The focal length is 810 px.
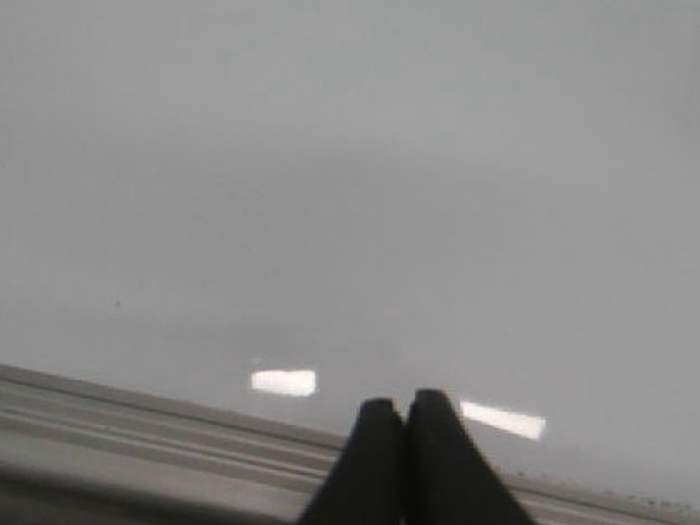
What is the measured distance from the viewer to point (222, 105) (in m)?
0.167

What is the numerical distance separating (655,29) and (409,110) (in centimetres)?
5.5

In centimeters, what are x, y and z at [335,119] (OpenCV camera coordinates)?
(-0.3, -2.9, 16.6)

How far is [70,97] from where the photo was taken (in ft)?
0.551

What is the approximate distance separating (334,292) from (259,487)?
1.54 inches

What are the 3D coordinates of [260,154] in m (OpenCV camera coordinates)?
(-0.018, -0.022, 0.167)

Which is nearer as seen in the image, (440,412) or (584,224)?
(440,412)

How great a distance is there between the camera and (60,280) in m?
0.165

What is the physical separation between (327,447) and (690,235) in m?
0.086

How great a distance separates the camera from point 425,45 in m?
0.165

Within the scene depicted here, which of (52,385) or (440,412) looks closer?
(440,412)

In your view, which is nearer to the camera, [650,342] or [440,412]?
[440,412]

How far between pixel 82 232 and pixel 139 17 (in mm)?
45

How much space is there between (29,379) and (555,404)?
10.0cm

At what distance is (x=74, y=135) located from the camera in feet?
0.551

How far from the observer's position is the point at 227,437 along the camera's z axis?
15.7cm

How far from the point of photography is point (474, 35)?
0.165 meters

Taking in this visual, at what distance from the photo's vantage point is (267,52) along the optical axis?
6.54 inches

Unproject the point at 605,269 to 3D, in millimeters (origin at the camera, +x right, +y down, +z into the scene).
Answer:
(52, 1, 163)

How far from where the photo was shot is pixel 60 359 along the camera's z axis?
160mm

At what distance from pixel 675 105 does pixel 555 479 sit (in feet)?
0.265
